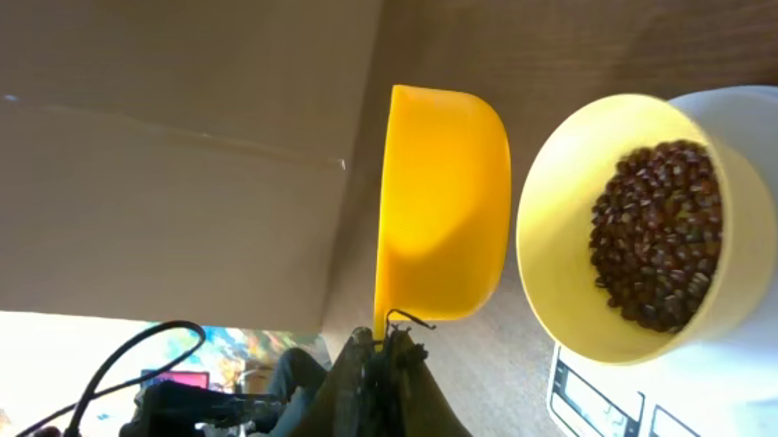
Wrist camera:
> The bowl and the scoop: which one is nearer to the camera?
the scoop
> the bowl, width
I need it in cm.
11.5 cm
